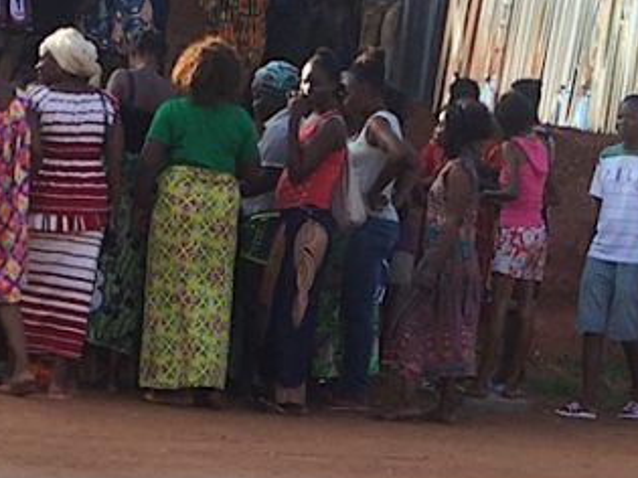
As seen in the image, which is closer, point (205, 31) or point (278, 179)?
point (278, 179)

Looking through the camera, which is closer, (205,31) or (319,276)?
(319,276)

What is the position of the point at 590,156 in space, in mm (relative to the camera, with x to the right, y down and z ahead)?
(1962, -593, 16044)

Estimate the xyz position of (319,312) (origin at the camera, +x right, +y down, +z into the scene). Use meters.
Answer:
(0.00, 0.37, 11.08)

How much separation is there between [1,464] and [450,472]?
2.18 metres

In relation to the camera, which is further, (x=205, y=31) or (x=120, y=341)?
(x=205, y=31)

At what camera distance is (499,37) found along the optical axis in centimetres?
1559

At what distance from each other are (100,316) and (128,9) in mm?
3987

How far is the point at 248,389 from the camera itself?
36.5ft

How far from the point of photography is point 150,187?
34.1 ft

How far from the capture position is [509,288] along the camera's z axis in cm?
1211

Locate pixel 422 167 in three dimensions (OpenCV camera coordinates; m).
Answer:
(0.56, -0.39, 11.97)

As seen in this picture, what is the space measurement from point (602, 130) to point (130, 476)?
319 inches

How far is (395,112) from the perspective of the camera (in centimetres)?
1292

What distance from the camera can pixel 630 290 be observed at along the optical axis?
12060 millimetres

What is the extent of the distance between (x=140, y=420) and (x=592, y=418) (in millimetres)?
3233

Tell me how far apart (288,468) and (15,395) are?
1.65 metres

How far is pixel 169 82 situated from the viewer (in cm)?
1127

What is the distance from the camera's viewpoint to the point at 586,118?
15.7m

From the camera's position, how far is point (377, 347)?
11455 mm

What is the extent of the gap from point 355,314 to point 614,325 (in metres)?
1.69
